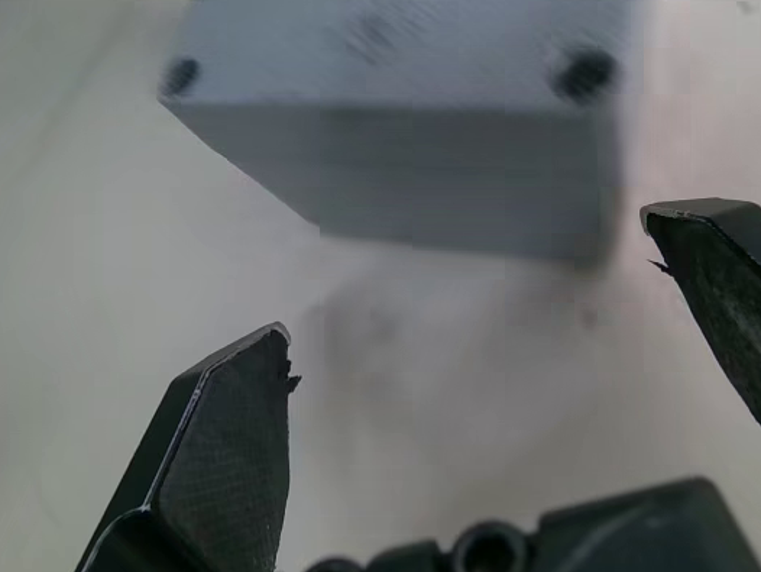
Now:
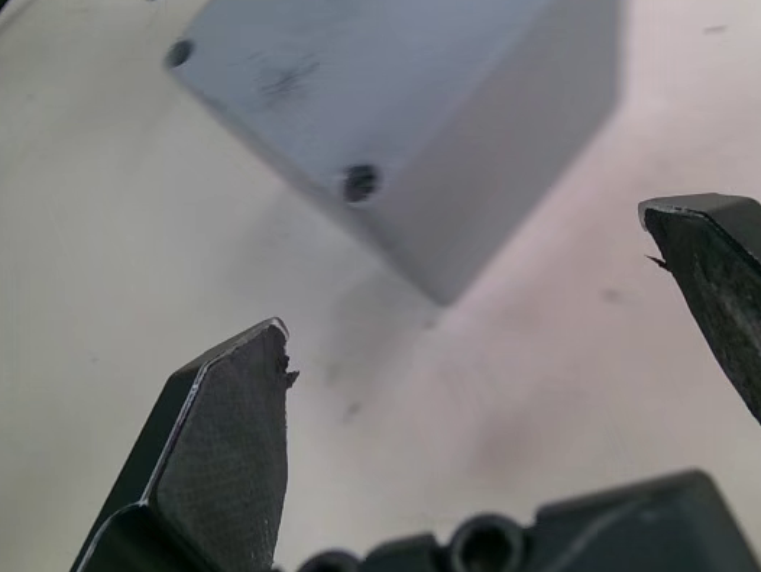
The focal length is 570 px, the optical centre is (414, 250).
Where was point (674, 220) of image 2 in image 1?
on the gripper
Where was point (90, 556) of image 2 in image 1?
on the gripper
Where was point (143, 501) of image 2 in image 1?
on the gripper
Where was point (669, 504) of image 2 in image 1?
on the gripper
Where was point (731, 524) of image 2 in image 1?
on the gripper
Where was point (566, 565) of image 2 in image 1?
on the gripper
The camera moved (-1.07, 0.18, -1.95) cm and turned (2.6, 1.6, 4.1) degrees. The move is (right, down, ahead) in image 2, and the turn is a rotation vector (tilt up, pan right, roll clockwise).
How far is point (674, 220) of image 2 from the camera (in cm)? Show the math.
Match in image 1: it moves with the camera, so can't triangulate
Depth: about 9.0 cm
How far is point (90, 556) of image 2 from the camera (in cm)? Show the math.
Match in image 1: it moves with the camera, so can't triangulate
Depth: about 6.0 cm
